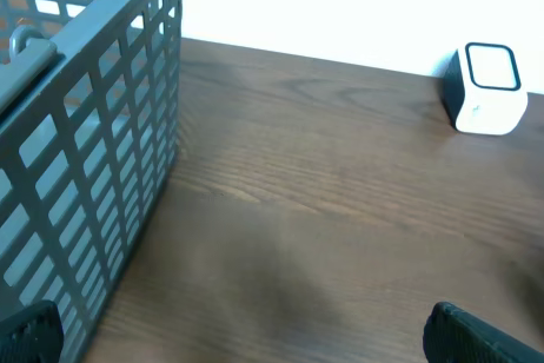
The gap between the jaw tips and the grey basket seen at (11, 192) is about 116 mm.
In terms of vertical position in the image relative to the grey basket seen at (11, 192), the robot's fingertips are further down.
